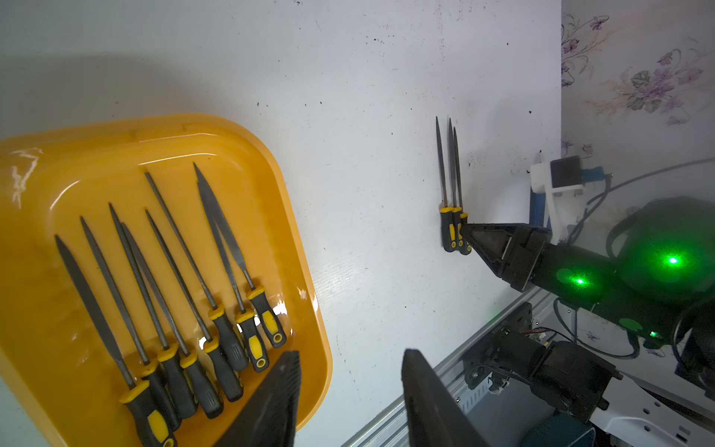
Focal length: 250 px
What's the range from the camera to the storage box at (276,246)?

9.7 in from the camera.

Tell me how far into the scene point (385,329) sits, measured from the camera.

I'd say 13.4 in.

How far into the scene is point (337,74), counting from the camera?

Point (337,74) sits about 10.3 in away.

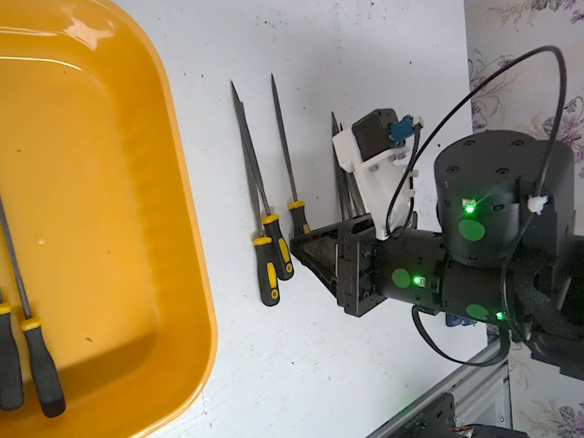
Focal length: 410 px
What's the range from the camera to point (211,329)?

11.0 in from the camera.

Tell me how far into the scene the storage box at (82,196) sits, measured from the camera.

I'd say 11.4 in.

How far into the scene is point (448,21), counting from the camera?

Point (448,21) sits about 26.4 in away.

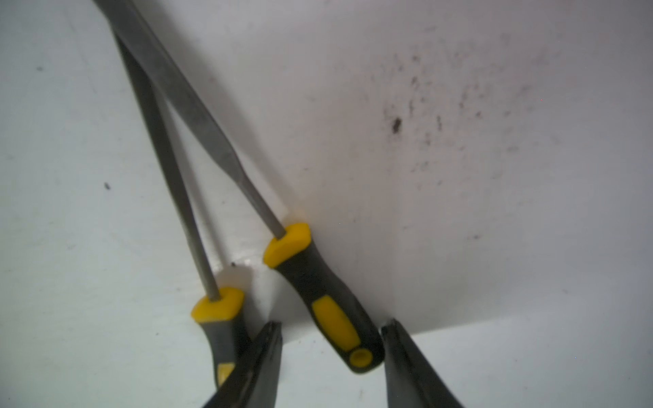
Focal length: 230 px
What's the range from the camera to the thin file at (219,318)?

3.1 in from the camera.

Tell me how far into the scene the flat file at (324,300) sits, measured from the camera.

I'd say 3.2 in.

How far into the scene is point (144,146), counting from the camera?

Point (144,146) sits about 2.6 in away.

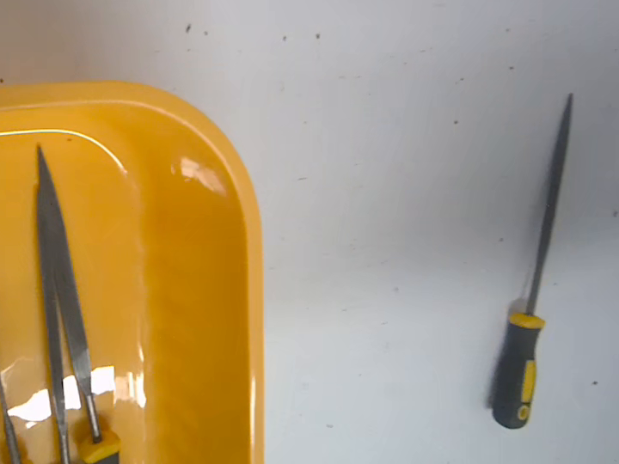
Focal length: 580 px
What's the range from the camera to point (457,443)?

15.3 in from the camera.

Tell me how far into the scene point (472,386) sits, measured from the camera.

I'd say 15.1 in.

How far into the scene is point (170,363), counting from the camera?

Point (170,363) sits about 9.4 in away.

